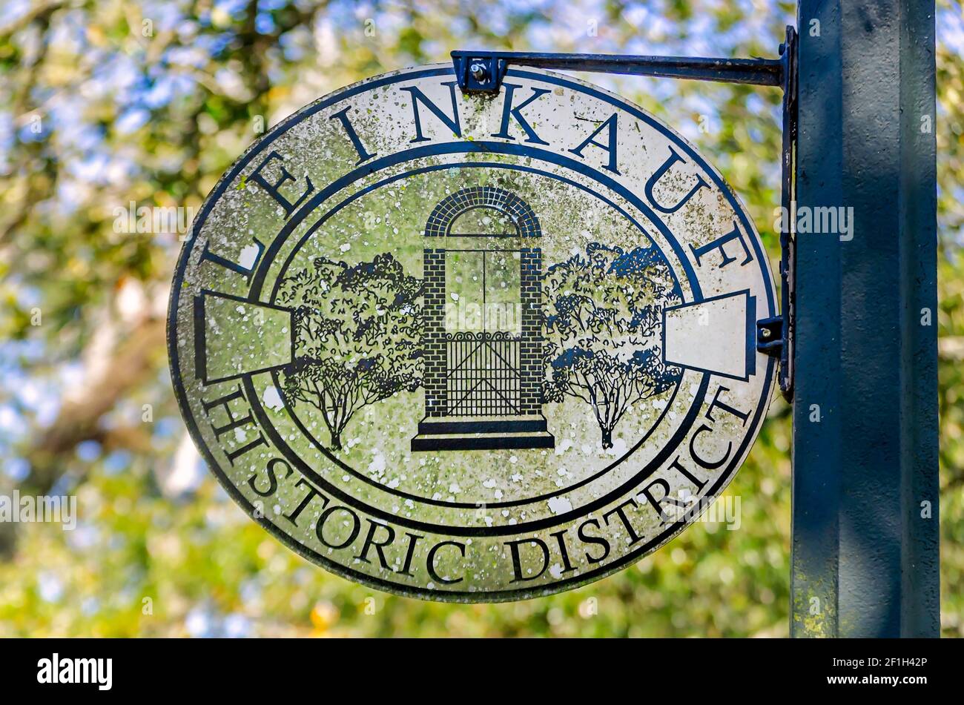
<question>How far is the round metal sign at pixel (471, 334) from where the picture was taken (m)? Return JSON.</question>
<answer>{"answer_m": 1.33}</answer>
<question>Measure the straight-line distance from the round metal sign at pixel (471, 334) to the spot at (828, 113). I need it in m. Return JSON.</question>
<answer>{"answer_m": 0.41}</answer>
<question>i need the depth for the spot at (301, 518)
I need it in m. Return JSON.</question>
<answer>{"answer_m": 1.30}</answer>
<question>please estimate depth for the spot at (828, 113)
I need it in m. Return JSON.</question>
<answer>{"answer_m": 1.25}</answer>
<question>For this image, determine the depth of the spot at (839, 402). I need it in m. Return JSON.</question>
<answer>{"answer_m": 1.21}</answer>
